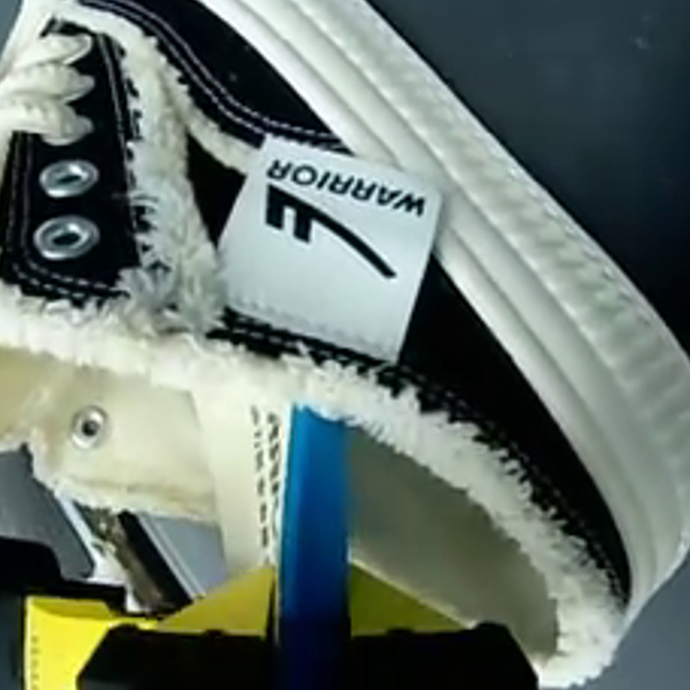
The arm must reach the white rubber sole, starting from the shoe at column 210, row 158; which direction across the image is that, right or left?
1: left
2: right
2
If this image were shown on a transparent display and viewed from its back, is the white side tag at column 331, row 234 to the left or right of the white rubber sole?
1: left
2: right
2
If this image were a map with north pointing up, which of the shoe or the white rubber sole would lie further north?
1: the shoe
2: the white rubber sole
1
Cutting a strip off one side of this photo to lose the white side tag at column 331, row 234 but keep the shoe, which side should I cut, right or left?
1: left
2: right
2
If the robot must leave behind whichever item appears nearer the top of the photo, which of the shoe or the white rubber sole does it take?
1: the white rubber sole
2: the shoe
1
